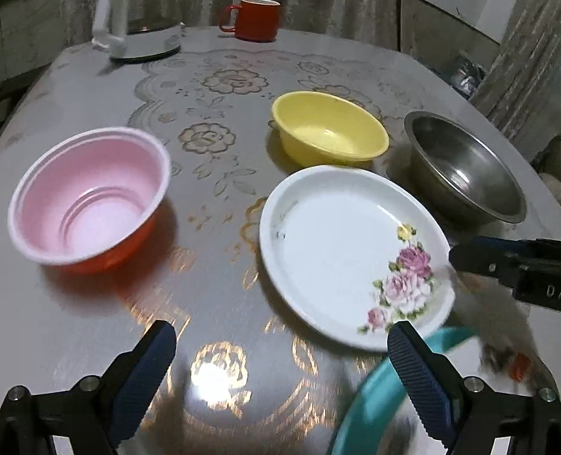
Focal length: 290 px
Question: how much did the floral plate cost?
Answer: can't tell from the photo

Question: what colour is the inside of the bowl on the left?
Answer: It's pink.

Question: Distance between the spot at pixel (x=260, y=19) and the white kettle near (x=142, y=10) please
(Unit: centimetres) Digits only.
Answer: 123.4

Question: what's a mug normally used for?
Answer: drinking hot drinks

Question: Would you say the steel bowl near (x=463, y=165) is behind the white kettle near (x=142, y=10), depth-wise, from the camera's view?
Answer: no

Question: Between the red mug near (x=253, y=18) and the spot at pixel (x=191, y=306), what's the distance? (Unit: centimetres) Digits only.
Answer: 53.8

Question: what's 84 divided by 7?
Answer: 84 divided by 7 is 12.

